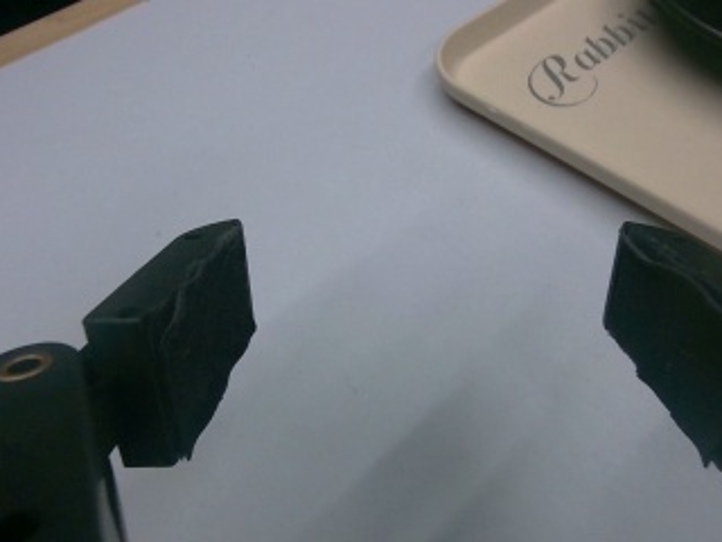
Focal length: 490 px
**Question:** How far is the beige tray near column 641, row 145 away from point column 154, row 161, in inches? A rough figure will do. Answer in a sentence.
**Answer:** Between the beige tray near column 641, row 145 and point column 154, row 161, the distance is 8in.

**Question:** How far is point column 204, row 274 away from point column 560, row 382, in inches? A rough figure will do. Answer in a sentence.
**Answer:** Between point column 204, row 274 and point column 560, row 382, the distance is 4in.

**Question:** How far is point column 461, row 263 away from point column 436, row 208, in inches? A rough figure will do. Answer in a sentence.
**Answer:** Between point column 461, row 263 and point column 436, row 208, the distance is 1in.

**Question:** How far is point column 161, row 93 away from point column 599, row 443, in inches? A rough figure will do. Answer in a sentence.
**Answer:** Between point column 161, row 93 and point column 599, row 443, the distance is 10in.

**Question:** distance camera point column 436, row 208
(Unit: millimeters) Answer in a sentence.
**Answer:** Point column 436, row 208 sits 180mm from the camera.

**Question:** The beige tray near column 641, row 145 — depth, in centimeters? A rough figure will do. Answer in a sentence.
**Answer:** Measured from the camera, the beige tray near column 641, row 145 is 18cm away.

